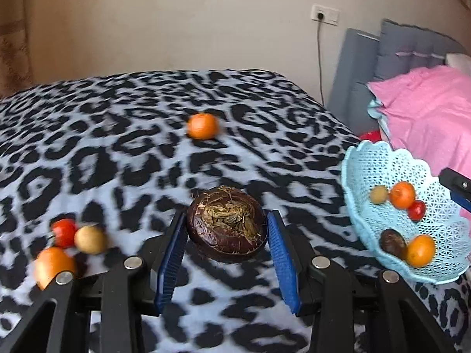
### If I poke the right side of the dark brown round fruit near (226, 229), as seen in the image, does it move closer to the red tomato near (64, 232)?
yes

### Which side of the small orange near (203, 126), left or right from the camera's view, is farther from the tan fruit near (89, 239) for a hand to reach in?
right

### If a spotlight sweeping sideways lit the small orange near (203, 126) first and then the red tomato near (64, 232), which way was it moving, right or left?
left

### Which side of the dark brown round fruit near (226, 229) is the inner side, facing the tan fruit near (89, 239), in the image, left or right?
left

